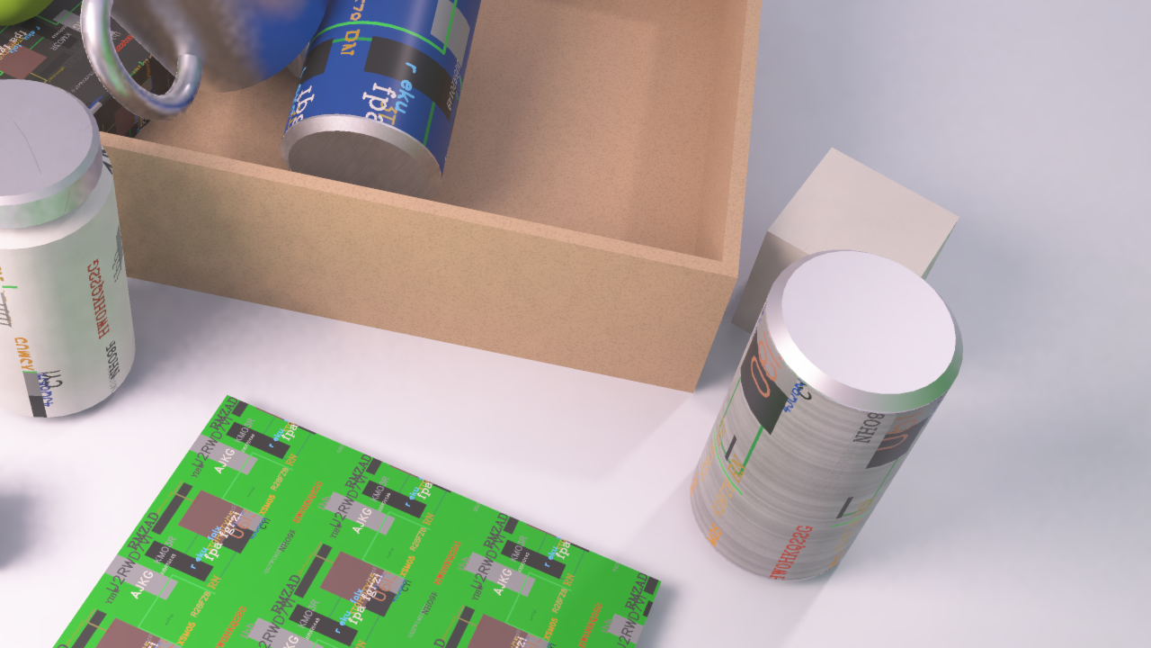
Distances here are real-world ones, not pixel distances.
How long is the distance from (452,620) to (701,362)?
0.146 metres

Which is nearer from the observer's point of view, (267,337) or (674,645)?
(674,645)

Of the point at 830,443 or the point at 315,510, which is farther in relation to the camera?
the point at 315,510

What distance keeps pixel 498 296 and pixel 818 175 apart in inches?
5.63

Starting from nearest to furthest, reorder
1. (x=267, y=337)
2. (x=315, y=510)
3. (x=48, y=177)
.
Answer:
(x=48, y=177)
(x=315, y=510)
(x=267, y=337)

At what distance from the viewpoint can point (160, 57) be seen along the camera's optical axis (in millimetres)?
581

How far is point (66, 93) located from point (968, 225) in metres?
0.404

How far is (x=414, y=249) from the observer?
55.1 cm

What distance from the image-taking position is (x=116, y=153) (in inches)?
20.94

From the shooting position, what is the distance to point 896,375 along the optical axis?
0.461 meters

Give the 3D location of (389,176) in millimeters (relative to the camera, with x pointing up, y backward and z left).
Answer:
(60, -594, 75)

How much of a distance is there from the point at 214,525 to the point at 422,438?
87mm

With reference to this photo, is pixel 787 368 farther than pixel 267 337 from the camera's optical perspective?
No

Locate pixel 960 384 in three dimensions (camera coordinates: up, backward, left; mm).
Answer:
(-26, -622, -164)

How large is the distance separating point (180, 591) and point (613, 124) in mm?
299

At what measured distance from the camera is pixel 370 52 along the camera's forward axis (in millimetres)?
582

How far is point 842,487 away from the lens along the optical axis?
1.617 feet

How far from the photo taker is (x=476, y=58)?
0.693 meters

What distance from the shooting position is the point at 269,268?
1.876 feet

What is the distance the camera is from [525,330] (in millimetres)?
580

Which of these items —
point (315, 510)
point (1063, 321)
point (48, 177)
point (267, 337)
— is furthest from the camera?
point (1063, 321)

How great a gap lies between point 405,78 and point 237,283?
0.105 m

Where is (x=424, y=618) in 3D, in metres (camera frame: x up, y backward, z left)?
(-0.102, -0.509, 0.052)
